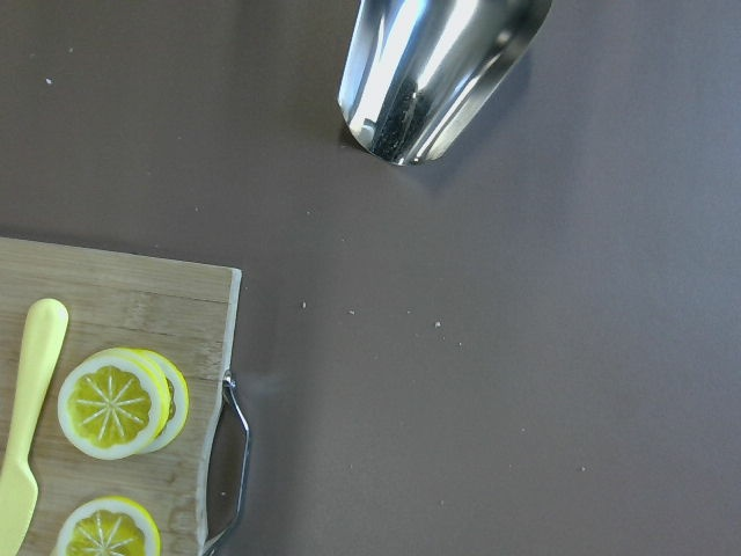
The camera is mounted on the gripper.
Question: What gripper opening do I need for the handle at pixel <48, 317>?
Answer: 0.7 inches.

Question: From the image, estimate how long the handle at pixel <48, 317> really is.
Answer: 3.7 inches.

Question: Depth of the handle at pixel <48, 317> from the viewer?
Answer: 11.9 inches.

